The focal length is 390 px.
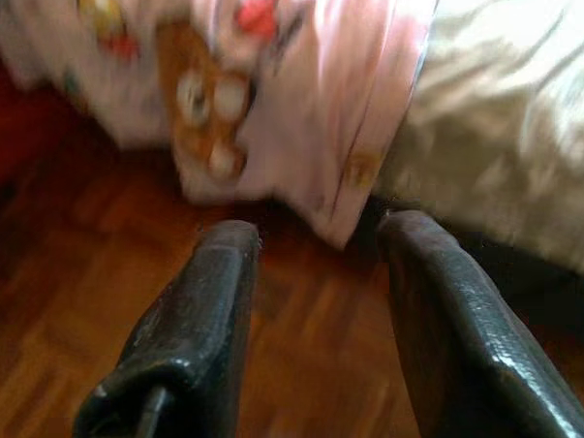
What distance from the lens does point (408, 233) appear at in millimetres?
83

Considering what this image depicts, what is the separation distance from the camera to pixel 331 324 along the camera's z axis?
80.9 centimetres

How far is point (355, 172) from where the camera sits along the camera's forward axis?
59.0 cm

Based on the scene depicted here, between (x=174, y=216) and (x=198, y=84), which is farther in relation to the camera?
(x=174, y=216)

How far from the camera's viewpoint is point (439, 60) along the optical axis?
17.55 inches

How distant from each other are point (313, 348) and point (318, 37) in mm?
594

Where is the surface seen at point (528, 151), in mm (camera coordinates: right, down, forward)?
(277, -79, 449)

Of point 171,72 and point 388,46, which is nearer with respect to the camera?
point 388,46

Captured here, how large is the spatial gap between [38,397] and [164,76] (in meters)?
0.682

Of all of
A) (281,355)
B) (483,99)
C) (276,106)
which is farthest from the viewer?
(281,355)

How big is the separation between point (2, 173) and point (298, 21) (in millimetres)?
799

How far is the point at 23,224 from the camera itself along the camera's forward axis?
84.5 centimetres

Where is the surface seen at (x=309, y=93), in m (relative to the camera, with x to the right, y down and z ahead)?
(0.022, -0.162, 0.498)

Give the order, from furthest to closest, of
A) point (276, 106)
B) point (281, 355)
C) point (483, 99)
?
point (281, 355) → point (276, 106) → point (483, 99)

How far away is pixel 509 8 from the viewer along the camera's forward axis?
0.470 m

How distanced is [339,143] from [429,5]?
205 mm

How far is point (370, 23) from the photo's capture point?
1.514 ft

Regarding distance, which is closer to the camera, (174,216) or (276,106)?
(276,106)

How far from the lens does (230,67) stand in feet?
1.708

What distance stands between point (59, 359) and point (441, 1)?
915 millimetres

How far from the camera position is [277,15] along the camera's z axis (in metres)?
0.463

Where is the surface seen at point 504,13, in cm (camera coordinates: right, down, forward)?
(26.1, -25.4, 46.8)

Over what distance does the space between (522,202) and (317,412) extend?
1.830ft
